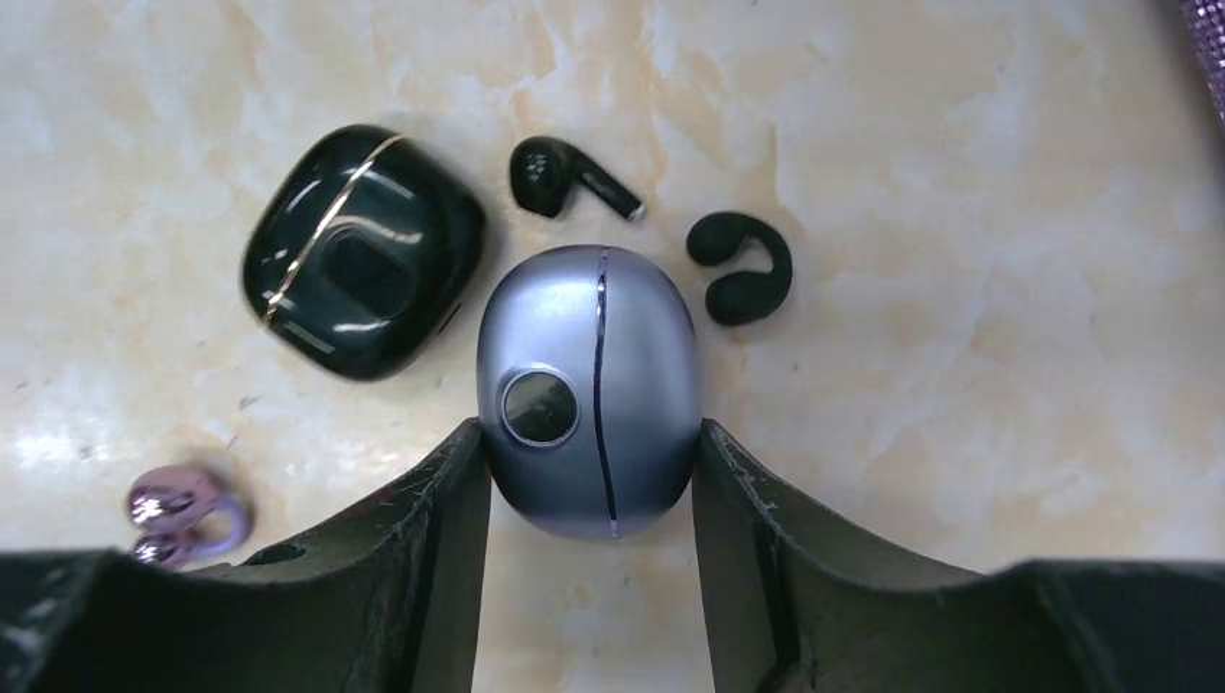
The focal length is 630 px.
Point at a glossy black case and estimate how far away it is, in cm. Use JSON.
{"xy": [367, 303], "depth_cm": 13.1}
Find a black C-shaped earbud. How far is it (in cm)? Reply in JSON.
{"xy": [746, 295], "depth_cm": 14.1}
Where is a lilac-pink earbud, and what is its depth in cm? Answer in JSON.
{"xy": [176, 494], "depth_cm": 15.0}
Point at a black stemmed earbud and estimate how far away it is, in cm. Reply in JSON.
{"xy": [551, 162], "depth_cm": 13.8}
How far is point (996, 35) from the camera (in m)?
0.14
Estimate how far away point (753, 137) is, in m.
0.15
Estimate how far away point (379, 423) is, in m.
0.16
